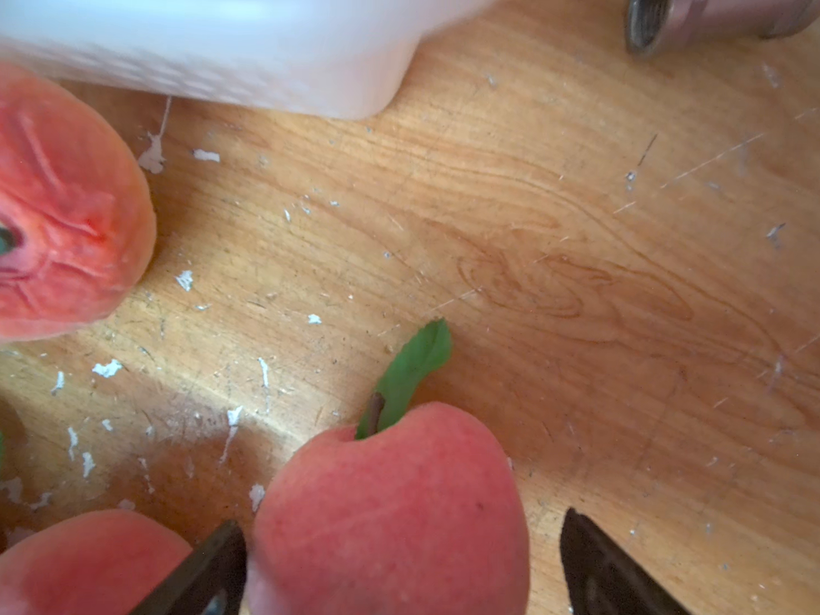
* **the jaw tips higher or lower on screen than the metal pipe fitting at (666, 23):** lower
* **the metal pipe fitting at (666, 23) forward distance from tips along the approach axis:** 7.3cm
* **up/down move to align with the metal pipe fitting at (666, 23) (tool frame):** 11.3cm up
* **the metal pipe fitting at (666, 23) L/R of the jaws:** right
